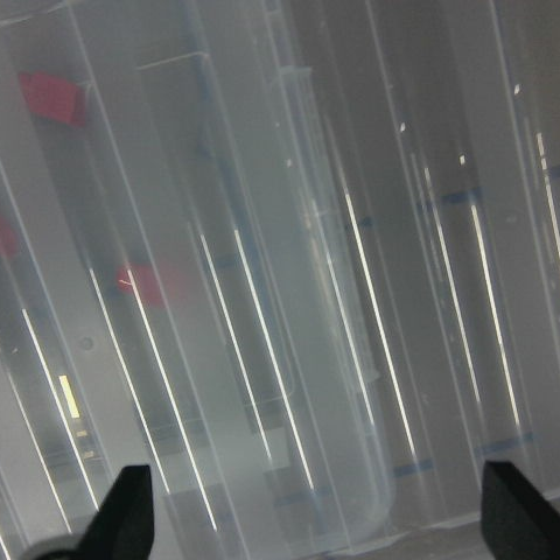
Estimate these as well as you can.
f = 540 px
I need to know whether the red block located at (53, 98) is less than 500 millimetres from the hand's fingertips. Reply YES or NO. YES.
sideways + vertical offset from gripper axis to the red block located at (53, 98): Left by 128 millimetres, up by 142 millimetres.
